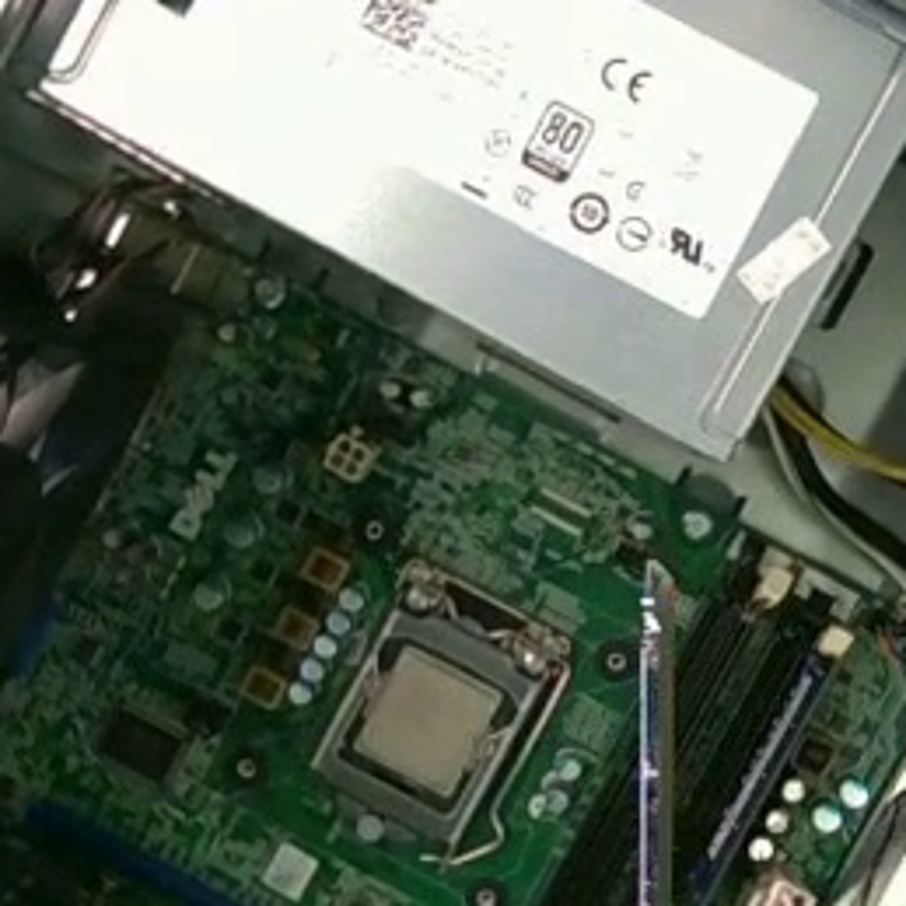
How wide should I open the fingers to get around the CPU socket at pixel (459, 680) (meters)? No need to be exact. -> 0.05 m
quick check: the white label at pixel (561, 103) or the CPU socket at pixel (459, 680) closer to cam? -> The white label
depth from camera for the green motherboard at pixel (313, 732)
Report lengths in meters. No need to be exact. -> 0.38 m
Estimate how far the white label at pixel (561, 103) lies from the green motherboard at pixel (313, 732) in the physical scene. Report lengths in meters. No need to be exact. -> 0.21 m
